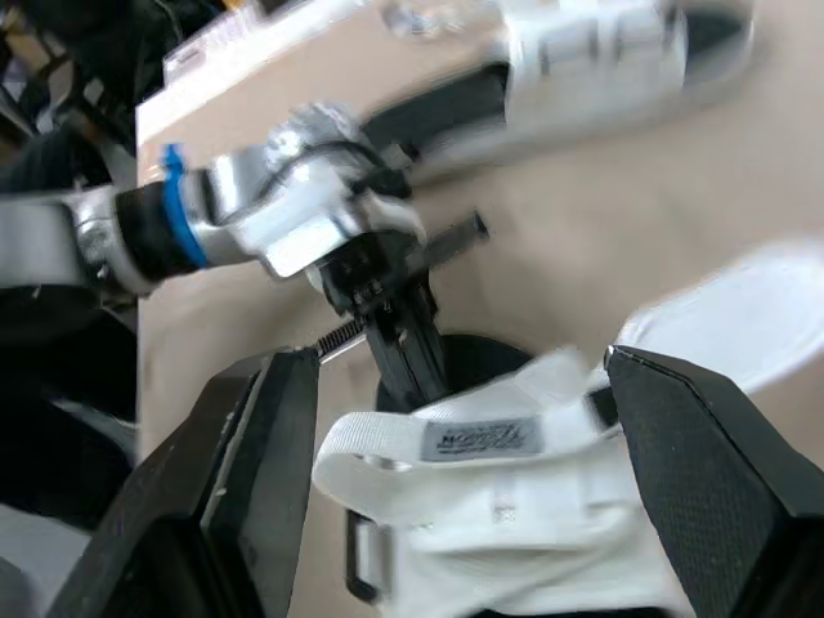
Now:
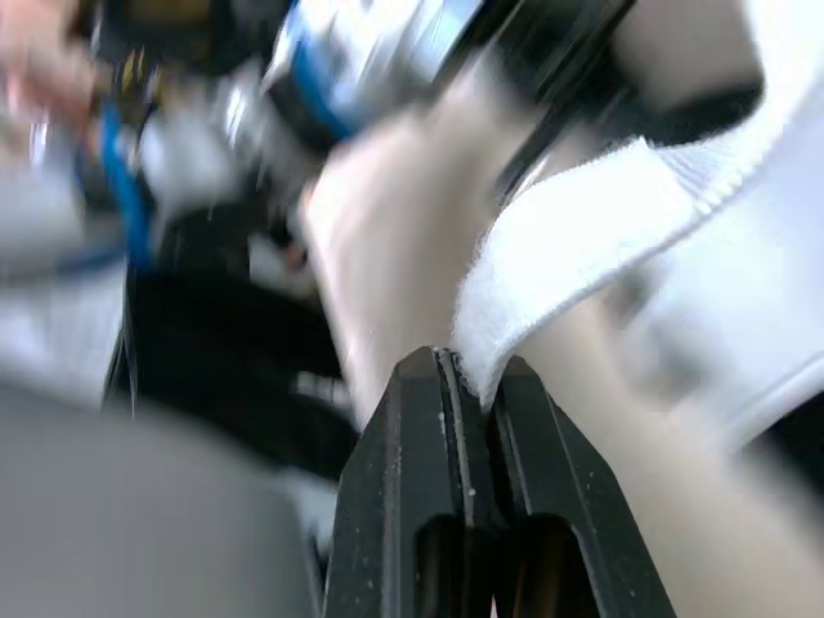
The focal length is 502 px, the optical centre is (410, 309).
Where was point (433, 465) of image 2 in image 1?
on the gripper
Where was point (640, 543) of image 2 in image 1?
on the gripper
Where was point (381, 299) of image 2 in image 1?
[189, 394]
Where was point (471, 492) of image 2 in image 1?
on the gripper
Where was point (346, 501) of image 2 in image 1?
on the gripper
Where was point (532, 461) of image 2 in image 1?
on the gripper
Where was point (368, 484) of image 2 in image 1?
on the gripper
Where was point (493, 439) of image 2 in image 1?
on the gripper
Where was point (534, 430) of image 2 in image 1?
on the gripper
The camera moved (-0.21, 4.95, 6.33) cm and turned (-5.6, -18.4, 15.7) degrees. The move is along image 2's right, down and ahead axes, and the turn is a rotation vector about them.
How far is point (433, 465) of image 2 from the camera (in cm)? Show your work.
Match in image 1: it moves with the camera, so can't triangulate
Depth ≈ 6.0 cm
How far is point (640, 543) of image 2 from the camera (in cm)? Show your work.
Match in image 1: it moves with the camera, so can't triangulate
Depth ≈ 5.7 cm
